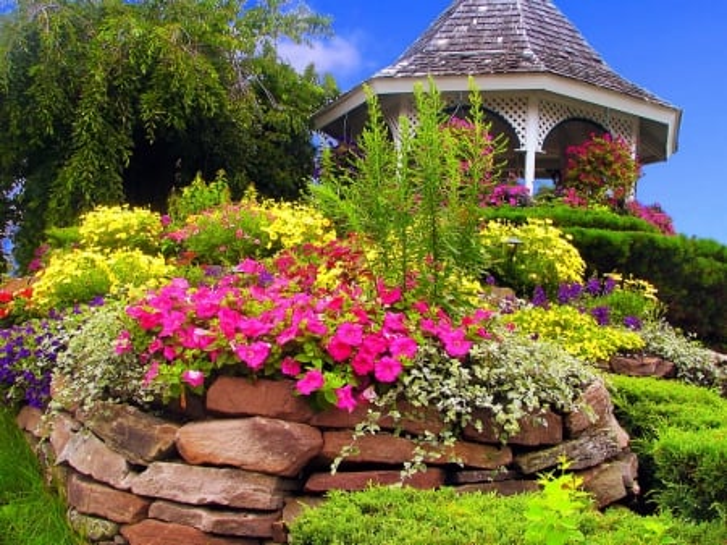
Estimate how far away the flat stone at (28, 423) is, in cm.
599.0
